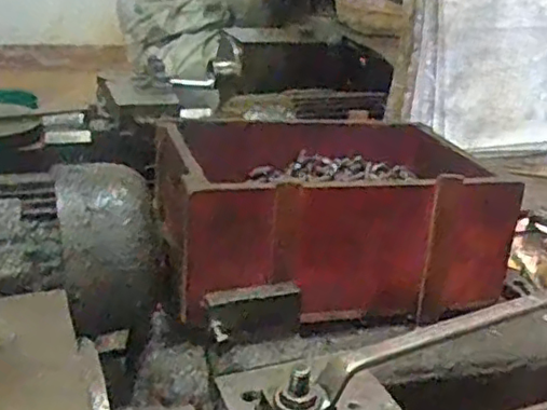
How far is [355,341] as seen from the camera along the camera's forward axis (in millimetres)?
714

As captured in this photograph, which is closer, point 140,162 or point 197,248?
point 197,248

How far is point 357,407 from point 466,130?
2.051ft

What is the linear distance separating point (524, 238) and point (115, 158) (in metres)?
0.732

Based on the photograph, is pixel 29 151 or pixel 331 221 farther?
pixel 29 151

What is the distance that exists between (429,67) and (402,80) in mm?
43

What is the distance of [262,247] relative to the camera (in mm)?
654

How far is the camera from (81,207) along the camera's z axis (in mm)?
639

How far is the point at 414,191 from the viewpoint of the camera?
68.1 cm

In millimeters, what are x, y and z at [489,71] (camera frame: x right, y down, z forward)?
(315, -194, 982)

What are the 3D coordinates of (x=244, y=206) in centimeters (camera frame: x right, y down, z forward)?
(-2.7, 0.2, 63.7)

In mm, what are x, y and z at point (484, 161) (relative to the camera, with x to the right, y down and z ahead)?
(321, -66, 1022)

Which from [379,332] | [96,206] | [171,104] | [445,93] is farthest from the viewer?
[171,104]

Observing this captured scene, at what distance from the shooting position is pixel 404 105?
0.975 m

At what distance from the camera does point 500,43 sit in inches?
38.81

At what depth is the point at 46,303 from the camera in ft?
1.253

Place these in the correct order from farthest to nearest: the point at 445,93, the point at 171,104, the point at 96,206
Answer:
the point at 171,104, the point at 445,93, the point at 96,206

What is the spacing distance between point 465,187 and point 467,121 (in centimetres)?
33.0

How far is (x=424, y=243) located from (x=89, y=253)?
12.81 inches

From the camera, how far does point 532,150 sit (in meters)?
1.030

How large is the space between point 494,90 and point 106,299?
2.117 ft

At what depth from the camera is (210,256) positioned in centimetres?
65.1
